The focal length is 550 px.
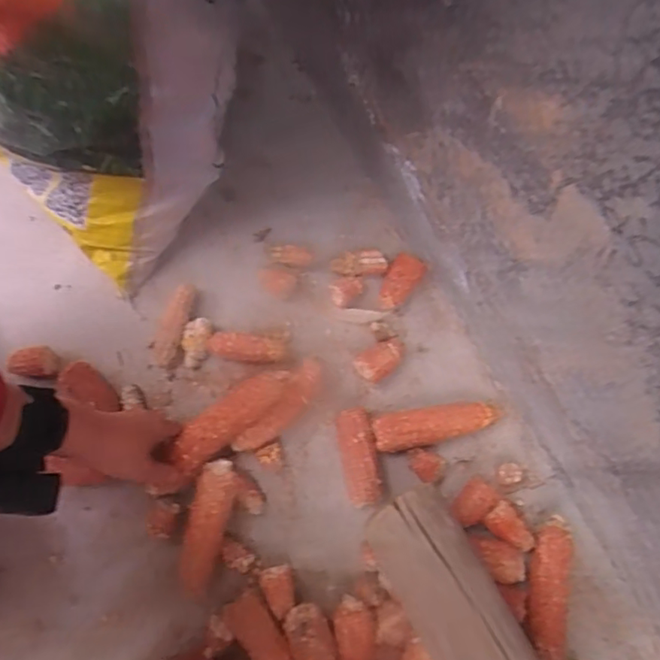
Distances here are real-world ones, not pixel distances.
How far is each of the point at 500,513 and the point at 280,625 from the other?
238mm

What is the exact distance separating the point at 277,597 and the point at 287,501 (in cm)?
9.0

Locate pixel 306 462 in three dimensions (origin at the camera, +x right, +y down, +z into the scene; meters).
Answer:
(-0.025, 0.139, 0.580)

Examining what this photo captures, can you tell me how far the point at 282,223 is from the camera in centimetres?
65.3

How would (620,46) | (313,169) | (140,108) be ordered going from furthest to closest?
(313,169)
(140,108)
(620,46)

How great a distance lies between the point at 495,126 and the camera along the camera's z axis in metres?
0.417

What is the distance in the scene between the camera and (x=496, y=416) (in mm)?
584

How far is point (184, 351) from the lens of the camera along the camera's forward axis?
23.41 inches

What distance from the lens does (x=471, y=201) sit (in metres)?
0.499

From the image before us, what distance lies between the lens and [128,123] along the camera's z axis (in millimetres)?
457

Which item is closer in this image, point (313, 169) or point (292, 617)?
point (292, 617)

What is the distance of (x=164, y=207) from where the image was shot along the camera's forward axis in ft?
1.885

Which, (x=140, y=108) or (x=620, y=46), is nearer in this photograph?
(x=620, y=46)

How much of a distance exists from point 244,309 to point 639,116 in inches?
16.96

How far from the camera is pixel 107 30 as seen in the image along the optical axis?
0.366 metres

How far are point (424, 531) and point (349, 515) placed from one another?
125 mm

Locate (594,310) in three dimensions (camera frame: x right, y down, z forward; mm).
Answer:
(195, -15, 405)

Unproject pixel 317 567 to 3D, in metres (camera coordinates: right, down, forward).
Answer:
(-0.012, 0.239, 0.556)

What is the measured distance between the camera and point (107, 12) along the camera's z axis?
354mm

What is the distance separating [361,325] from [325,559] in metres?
0.248

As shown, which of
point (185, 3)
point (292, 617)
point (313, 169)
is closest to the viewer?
point (185, 3)

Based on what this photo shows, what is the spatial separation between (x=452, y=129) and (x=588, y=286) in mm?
180
